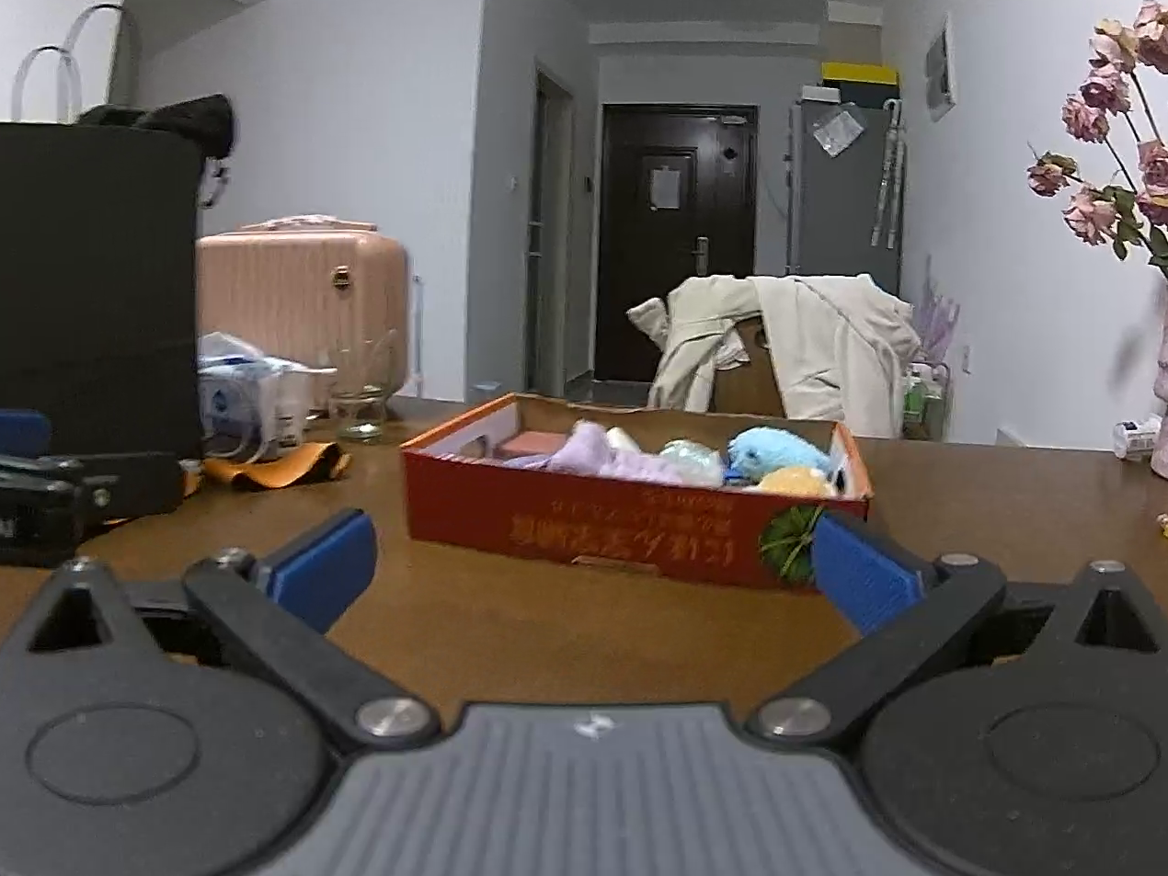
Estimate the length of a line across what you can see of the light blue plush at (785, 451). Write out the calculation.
Physical span ~ 7.9 cm
Opposite edges: (728, 457), (819, 449)
Apparent span = sqrt((819 - 728)**2 + (457 - 449)**2) = 91 px
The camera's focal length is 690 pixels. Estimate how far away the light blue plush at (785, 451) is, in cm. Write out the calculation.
Distance from the camera = focal length * physical span / apparent span = 690 * 7.9 / 91 = 59.9 cm
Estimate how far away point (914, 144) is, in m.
2.668
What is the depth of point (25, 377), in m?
0.402
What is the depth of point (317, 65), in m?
3.086
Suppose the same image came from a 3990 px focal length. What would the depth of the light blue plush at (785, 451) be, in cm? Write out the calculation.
Distance from the camera = focal length * physical span / apparent span = 3990 * 7.9 / 91 = 346.4 cm
